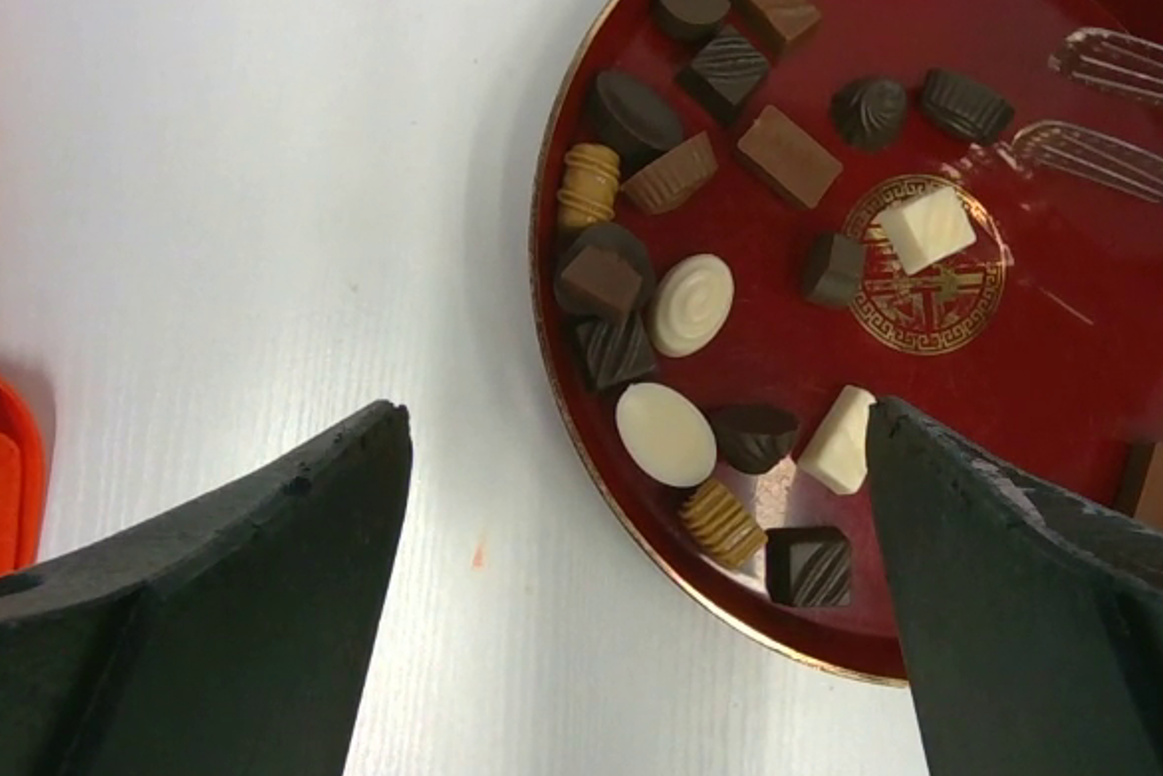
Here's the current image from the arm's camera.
<question>In the picture, is moving to the red plate seen at (1098, 334) from the centre a move towards or away from the right edge?
Options: away from | towards</question>
<answer>towards</answer>
<question>Turn this picture through a half turn: is the red plate seen at (1098, 334) then on the right or left of it?
Options: right | left</question>
<answer>left</answer>
